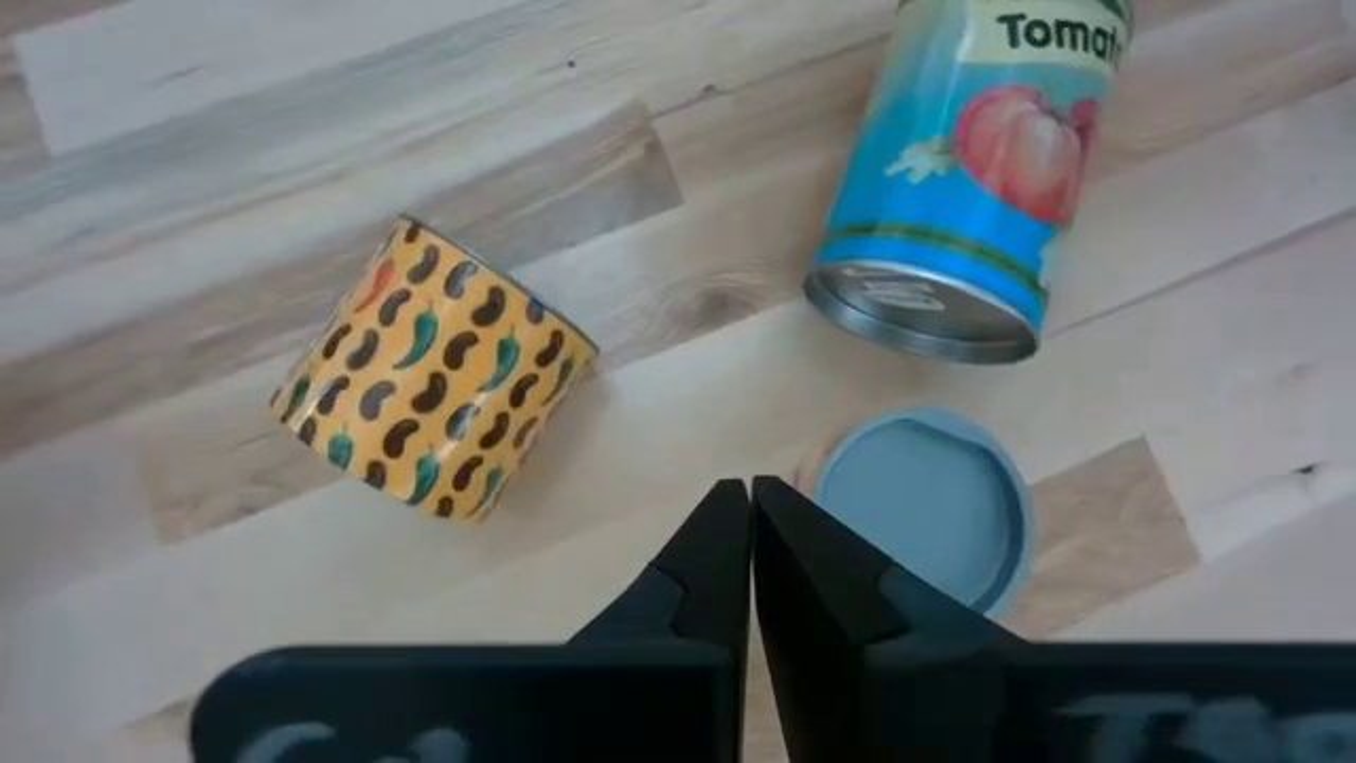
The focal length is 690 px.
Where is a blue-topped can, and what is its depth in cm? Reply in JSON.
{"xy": [958, 198], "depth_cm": 17.4}
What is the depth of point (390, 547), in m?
0.212
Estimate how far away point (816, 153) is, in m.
0.237
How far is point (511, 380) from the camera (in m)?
0.165
